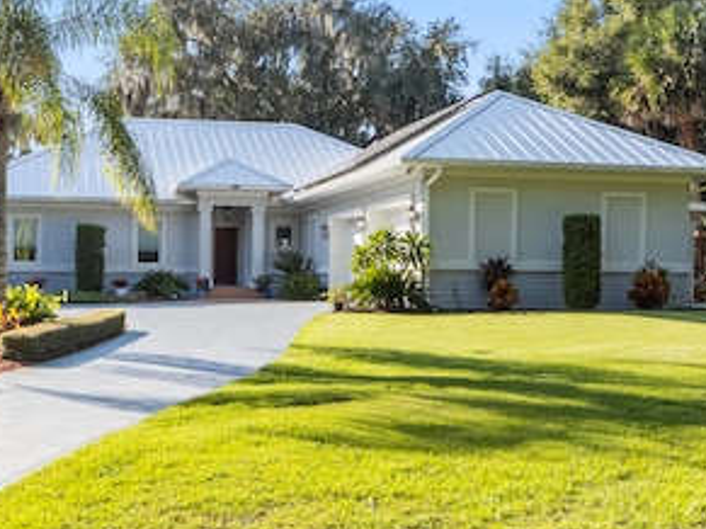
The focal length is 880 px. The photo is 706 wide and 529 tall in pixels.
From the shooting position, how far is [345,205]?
76.5 ft

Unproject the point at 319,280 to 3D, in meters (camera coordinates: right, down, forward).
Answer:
(-0.96, 0.44, 23.72)

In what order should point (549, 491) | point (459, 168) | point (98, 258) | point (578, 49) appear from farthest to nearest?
point (578, 49), point (98, 258), point (459, 168), point (549, 491)

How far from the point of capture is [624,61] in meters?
28.2

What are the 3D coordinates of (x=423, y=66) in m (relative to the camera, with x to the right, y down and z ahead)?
(2.65, -7.79, 36.03)

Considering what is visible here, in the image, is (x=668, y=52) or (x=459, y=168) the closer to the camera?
(x=459, y=168)

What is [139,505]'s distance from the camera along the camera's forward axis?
442cm

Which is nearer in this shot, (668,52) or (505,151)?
(505,151)

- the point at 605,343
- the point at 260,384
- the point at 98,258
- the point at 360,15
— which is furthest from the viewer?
the point at 360,15

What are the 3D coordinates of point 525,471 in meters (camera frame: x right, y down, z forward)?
(0.97, 1.19, 5.12)

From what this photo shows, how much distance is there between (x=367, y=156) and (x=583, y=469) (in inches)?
761

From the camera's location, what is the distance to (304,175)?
27212 mm

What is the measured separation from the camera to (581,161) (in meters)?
18.7

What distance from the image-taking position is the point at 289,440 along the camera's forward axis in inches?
232

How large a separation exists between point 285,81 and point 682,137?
1601 cm

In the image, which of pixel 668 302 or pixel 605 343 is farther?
pixel 668 302

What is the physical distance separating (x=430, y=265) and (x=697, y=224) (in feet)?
31.1

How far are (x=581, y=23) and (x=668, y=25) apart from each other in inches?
243

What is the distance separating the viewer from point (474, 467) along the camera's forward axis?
17.1ft

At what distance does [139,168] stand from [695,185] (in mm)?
13529

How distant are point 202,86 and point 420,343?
88.8 ft

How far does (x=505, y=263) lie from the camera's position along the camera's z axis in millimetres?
18804

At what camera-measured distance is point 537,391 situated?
790 centimetres
